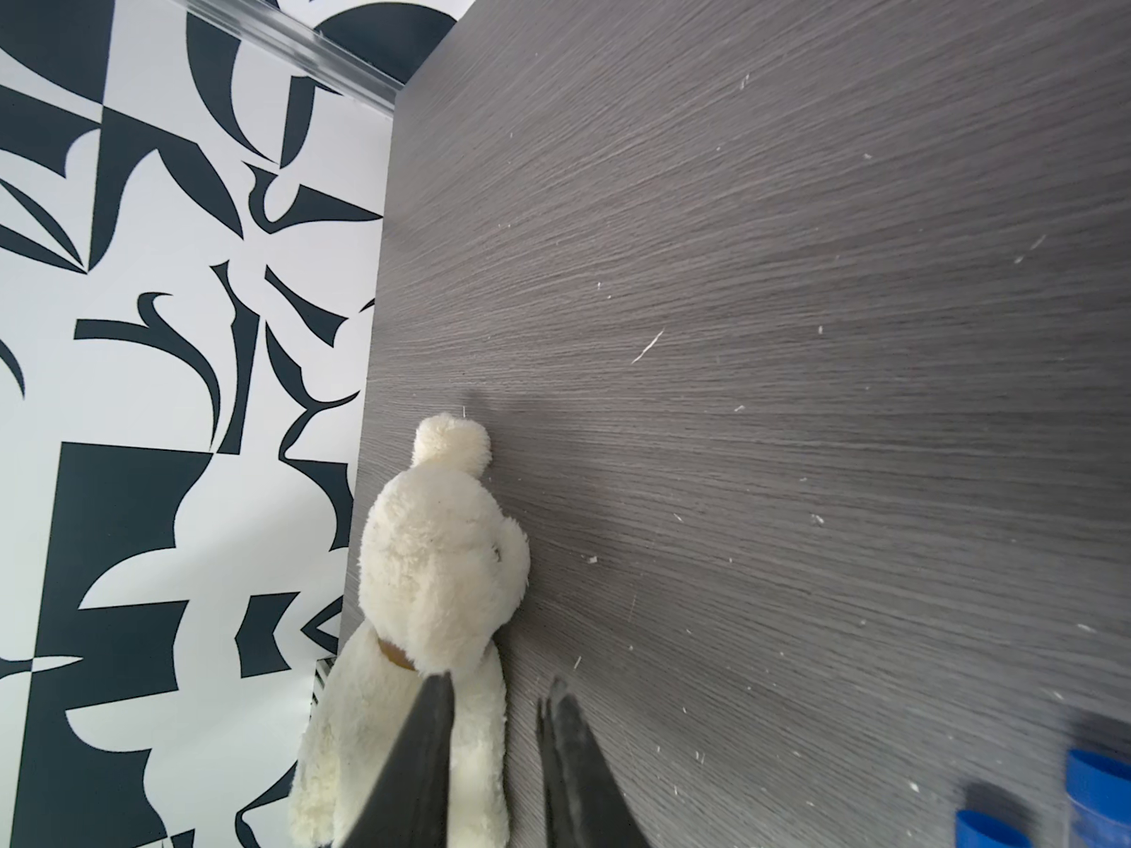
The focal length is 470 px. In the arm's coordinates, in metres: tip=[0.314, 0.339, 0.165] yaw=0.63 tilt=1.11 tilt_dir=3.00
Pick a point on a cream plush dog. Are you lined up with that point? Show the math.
Cream plush dog: at (443, 557)
Spot straight below the gripper: (838, 626)
Offset right in the image ~ -0.150 m
Offset up in the image ~ 0.019 m
Image right, in the arm's axes = (cos(yaw), sin(yaw)) = (cos(0.63), sin(0.63)) = (0.808, 0.589)
Image up, in the arm's axes = (-sin(yaw), cos(yaw)) = (-0.589, 0.808)
Move = offset right * image right + offset up * image up = -0.150 * (0.808, 0.589) + 0.019 * (-0.589, 0.808) = (-0.132, -0.073) m
Target = tip + move = (0.314, 0.339) + (-0.132, -0.073) = (0.182, 0.266) m
Length of the move = sqrt((-0.132)**2 + (-0.073)**2) = 0.151 m
Lined up (within 0.02 m)? 0.151 >= 0.02, so no
